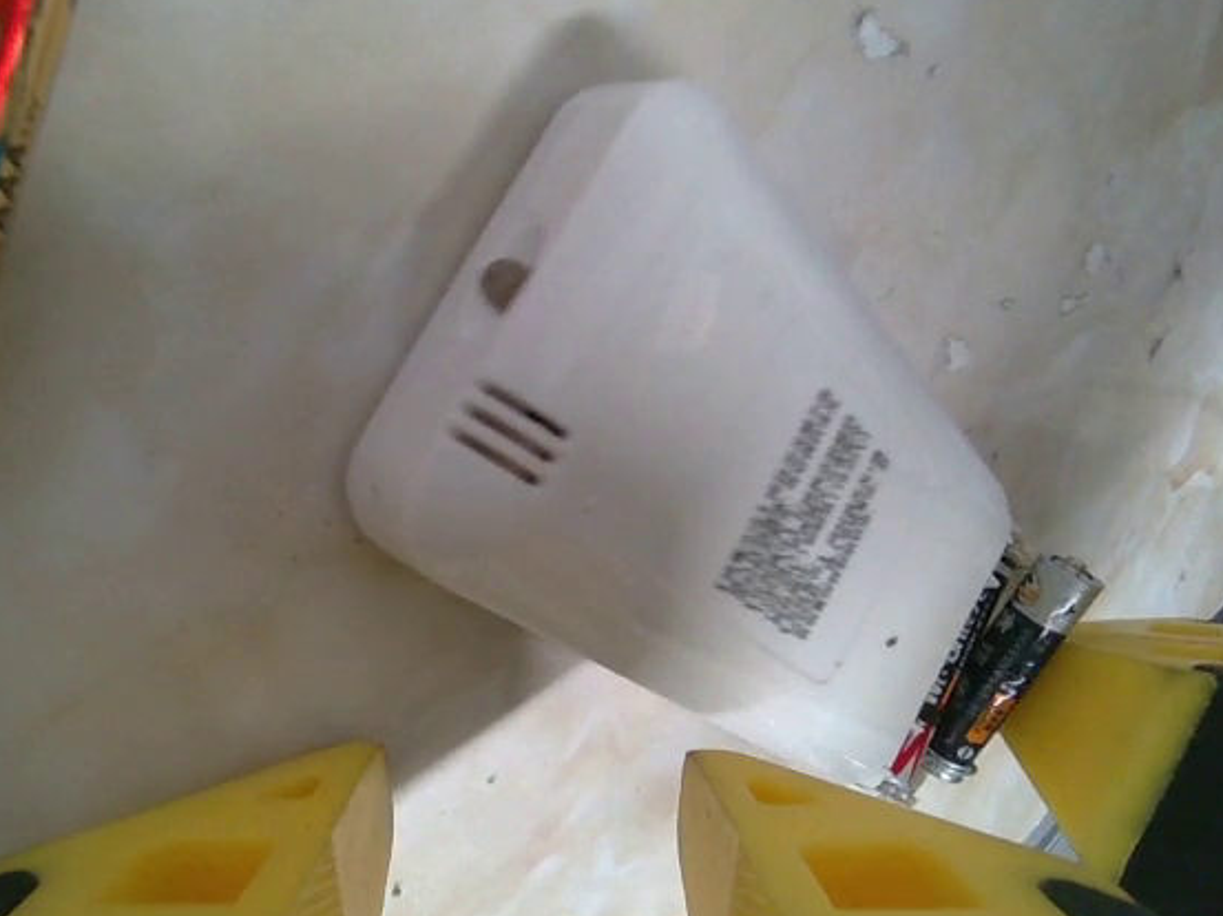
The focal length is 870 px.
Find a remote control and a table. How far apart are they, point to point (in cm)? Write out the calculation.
Remote control: pixel (677, 399), depth: about 8.5 cm
Table: pixel (169, 509), depth: about 7.6 cm
Difference across the image: about 4.7 cm
Depth difference = 8.5 - 7.6 = 0.9 cm
Straight-line distance = sqrt(difference across the image^2 + depth difference^2) = sqrt(4.7^2 + 0.9^2) = 4.8 cm
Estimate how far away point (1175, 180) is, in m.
0.177
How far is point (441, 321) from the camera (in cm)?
8.4
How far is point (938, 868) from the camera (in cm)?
6.8
